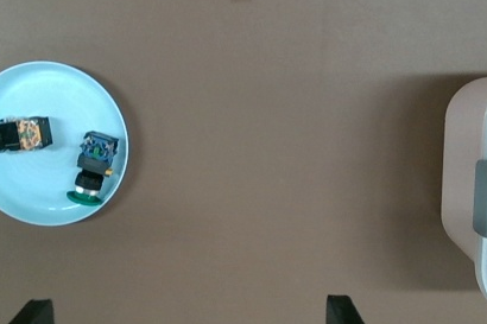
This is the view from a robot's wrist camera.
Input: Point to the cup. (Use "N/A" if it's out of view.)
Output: N/A
